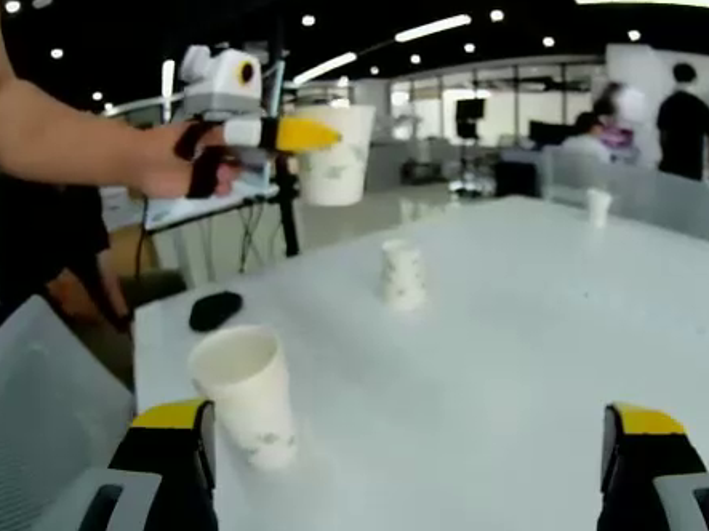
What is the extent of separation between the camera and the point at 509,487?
19.3 cm

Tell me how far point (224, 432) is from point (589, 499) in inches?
12.41

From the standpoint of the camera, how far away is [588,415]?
23.3 cm

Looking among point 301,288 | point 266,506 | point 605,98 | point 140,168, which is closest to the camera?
point 266,506

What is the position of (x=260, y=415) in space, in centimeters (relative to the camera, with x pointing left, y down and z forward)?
(6.8, 10.3, 21.4)

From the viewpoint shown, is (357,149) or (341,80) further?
(341,80)

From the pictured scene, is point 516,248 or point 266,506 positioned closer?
point 266,506

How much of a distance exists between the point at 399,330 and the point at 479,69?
6.162 m

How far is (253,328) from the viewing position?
257 mm

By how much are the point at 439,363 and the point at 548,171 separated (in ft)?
3.213

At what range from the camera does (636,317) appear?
0.348 m

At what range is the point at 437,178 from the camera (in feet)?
17.889

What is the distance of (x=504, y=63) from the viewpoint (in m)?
4.700

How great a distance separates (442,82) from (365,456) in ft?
19.935

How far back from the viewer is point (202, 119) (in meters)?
0.268

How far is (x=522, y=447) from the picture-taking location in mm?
225

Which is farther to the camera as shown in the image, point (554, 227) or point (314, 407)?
point (554, 227)

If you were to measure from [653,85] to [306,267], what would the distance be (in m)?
4.962

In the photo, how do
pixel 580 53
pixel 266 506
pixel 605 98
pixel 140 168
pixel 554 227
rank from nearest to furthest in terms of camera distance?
1. pixel 266 506
2. pixel 140 168
3. pixel 554 227
4. pixel 605 98
5. pixel 580 53

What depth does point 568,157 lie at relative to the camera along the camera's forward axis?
93.2 cm

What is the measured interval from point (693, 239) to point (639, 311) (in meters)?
0.580

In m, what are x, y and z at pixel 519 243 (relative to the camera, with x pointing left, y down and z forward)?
(-0.352, -0.046, 0.664)

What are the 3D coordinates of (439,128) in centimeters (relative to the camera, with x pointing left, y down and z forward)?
(-143.0, -239.9, 543.4)
